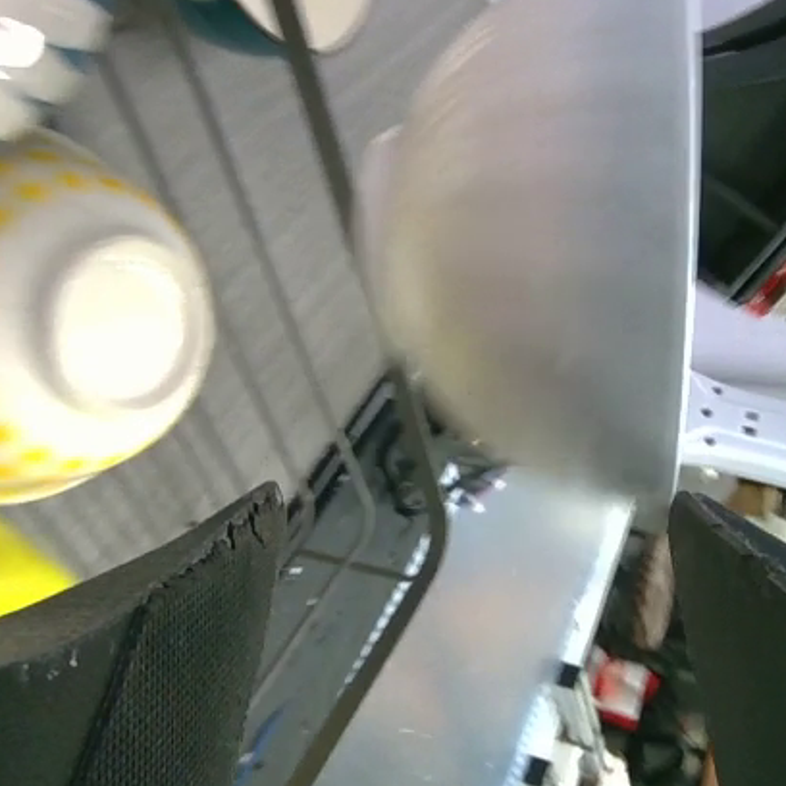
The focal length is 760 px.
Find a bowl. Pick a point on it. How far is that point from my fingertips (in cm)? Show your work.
Where the fingertips would meet: pixel (483, 491), depth ≈ 14.9 cm
Bowl: pixel (47, 303), depth ≈ 19.2 cm
Ahead = object depth - fingertip depth = 19.2 - 14.9 = 4.3 cm
Right of the fingertips ≈ -11.3 cm
Down from the fingertips ≈ -4.3 cm
Straight-line distance = √(ahead² + right² + down²) = √(4.3² + (-11.3)² + (-4.3)²) = 12.8 cm
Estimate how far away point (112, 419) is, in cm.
21.3
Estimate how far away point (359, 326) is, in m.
0.452
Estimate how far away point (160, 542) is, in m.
0.331
